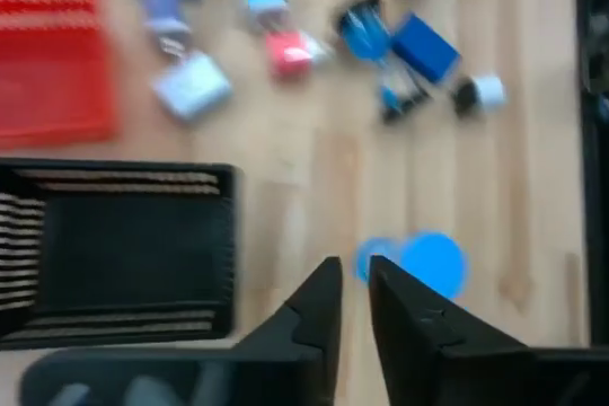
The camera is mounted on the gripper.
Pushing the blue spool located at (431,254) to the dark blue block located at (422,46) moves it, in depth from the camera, farther
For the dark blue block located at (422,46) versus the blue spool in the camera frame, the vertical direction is up.
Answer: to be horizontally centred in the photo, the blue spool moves left.
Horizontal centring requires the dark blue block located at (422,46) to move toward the left.
